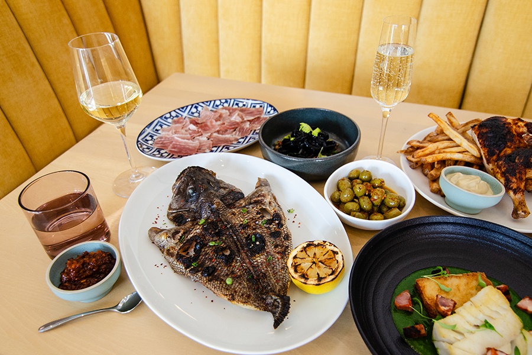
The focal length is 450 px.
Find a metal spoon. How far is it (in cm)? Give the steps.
Location: (118, 307)
Edge pixels: (39, 329), (142, 299)
Apparent size = √((142 - 39)² + (329 - 299)²) = 107 px
Physical size ≈ 12.0 cm
Distance = focal length × physical size / apparent size = 450 × 12.0 / 107 = 50.5 cm
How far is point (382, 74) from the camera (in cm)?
62.1
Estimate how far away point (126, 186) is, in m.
0.67
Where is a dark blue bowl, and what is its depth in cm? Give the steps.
Location: (314, 120)
Edge pixels: (259, 139), (359, 142)
Apparent size = √((359 - 259)² + (142 - 139)²) = 100 px
Physical size ≈ 15.7 cm
Distance = focal length × physical size / apparent size = 450 × 15.7 / 100 = 70.7 cm
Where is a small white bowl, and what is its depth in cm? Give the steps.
Location: (389, 181)
Edge pixels: (323, 190), (414, 191)
Apparent size = √((414 - 323)² + (191 - 190)²) = 91 px
Physical size ≈ 12.4 cm
Distance = focal length × physical size / apparent size = 450 × 12.4 / 91 = 61.3 cm
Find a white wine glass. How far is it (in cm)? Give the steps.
Location: (109, 93)
Edge pixels: (91, 33), (133, 189)
Apparent size = √((133 - 91)² + (189 - 33)²) = 162 px
Physical size ≈ 21.6 cm
Distance = focal length × physical size / apparent size = 450 × 21.6 / 162 = 60.0 cm
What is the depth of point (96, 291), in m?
0.50
